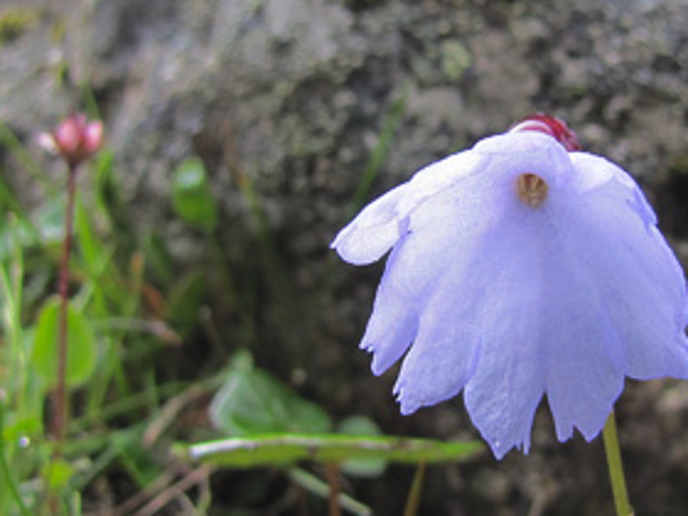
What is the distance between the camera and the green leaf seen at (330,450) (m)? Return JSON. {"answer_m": 0.138}
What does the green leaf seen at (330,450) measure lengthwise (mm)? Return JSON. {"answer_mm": 30}
